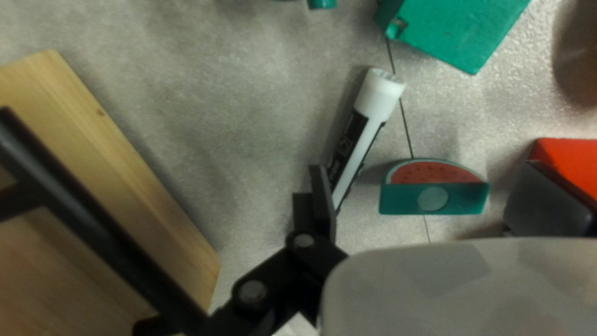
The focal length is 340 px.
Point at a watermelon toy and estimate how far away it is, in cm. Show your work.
Location: (434, 199)
Opposite edges: (381, 186), (488, 187)
Size in pixels = sqrt((488 - 381)^2 + (187 - 186)^2) = 107 px
Real size: about 5.2 cm
Depth = focal length * real size / size in pixels = 340 * 5.2 / 107 = 16.5 cm
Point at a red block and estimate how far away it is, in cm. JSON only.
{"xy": [572, 165], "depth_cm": 16.2}
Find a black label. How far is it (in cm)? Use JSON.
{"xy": [360, 130], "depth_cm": 16.1}
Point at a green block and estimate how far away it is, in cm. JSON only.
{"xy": [460, 28], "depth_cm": 12.0}
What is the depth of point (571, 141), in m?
0.17
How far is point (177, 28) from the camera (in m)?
0.16
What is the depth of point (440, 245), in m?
0.09
